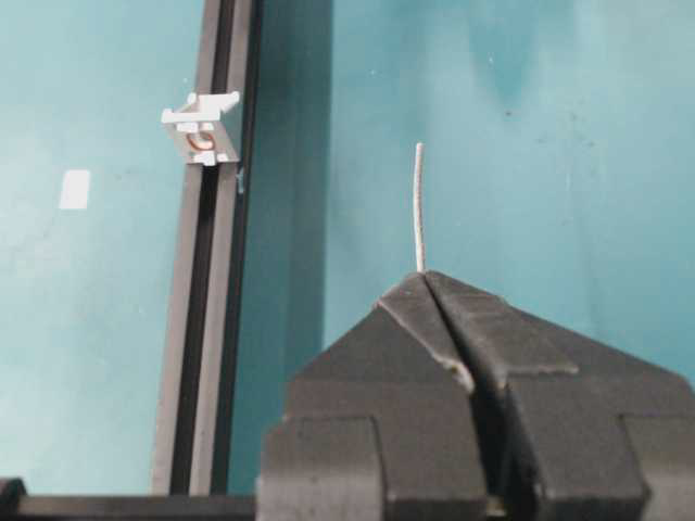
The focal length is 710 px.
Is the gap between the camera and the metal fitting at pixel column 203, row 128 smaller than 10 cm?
no
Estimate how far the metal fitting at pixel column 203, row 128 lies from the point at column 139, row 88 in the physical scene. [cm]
10.0 cm
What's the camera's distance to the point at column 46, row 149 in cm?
30.6 cm
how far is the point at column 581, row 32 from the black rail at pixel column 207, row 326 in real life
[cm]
20.4 cm
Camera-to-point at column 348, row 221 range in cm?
28.1 cm
